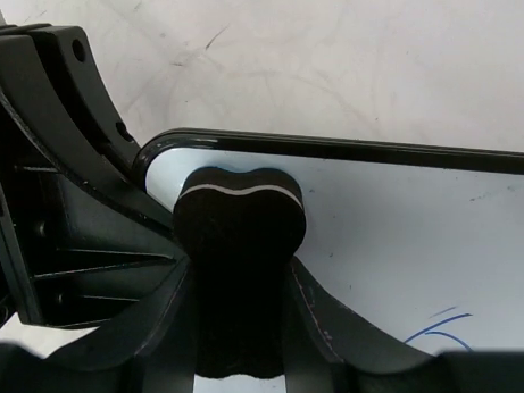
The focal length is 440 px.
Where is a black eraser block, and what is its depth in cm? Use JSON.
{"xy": [240, 220], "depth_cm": 13.2}
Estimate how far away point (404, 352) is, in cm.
7.2
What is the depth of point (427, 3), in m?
0.314
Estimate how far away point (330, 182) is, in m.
0.150
